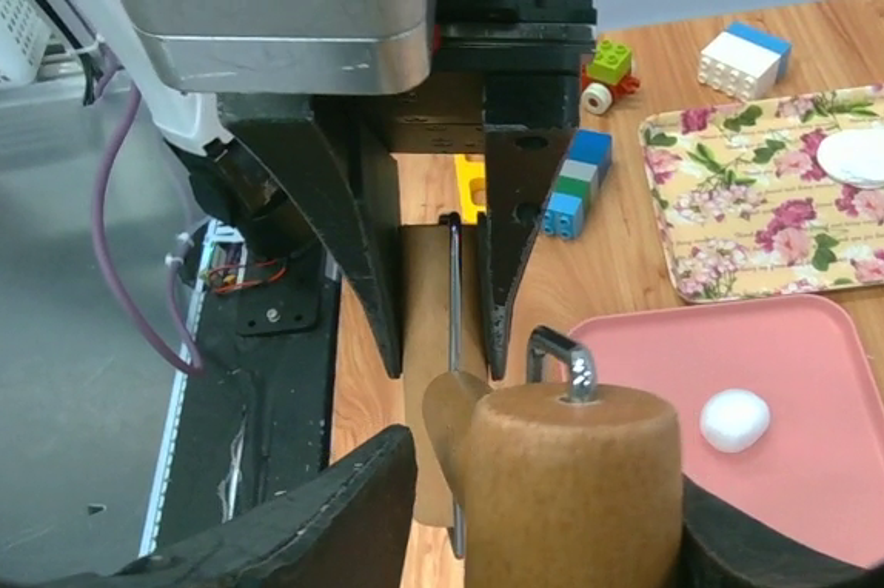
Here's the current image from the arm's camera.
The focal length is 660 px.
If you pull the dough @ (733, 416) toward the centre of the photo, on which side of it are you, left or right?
Left.
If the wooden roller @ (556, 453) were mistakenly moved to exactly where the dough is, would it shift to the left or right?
Right.
